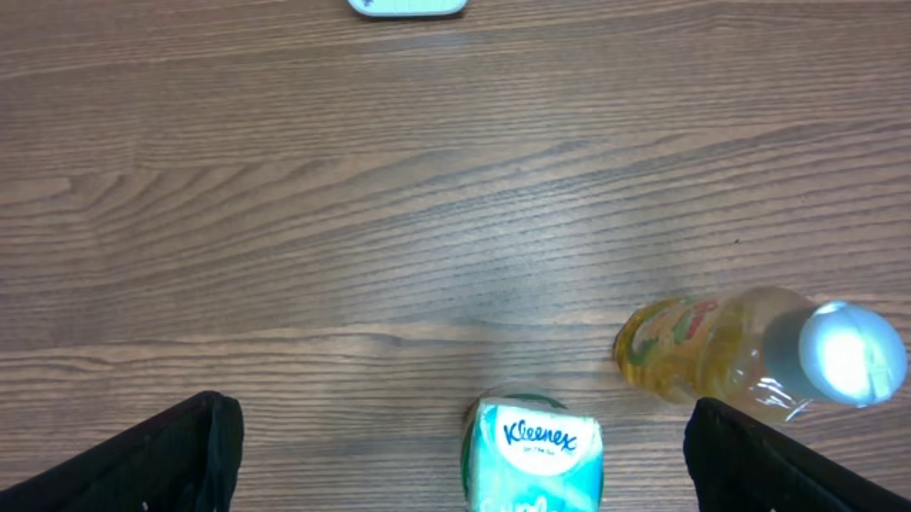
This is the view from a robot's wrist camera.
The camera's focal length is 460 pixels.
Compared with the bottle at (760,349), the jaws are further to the left in the image.
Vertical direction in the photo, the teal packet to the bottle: up.
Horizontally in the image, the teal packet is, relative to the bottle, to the left.
